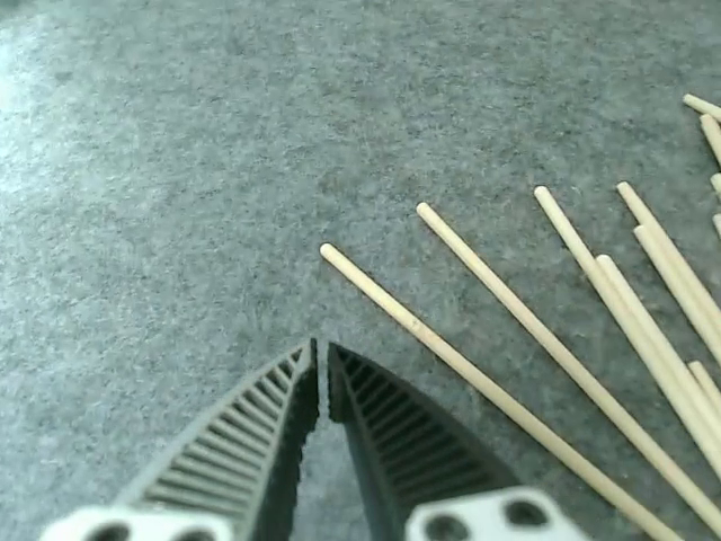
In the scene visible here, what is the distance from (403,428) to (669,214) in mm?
173

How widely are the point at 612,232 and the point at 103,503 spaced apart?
0.214 m

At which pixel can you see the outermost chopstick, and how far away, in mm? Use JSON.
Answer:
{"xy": [452, 349], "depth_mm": 184}

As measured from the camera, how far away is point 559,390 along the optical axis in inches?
7.02

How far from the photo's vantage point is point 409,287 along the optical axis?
20.1cm

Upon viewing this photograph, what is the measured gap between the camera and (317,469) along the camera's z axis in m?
0.170

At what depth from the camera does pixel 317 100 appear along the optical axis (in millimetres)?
254

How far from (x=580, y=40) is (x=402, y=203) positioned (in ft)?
0.459

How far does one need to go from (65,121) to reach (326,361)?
188mm

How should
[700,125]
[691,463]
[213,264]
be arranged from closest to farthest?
[691,463] < [213,264] < [700,125]

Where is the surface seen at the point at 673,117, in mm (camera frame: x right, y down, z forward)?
(146, -71, 237)

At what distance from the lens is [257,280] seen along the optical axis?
8.14 inches

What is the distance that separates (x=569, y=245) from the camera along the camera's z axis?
20.4cm

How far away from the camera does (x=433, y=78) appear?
10.17 inches

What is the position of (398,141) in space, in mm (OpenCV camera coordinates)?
(19, -61, 239)

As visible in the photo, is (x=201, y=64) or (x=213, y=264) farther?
(x=201, y=64)

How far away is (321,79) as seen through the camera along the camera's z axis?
0.262 m

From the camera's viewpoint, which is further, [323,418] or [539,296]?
[539,296]
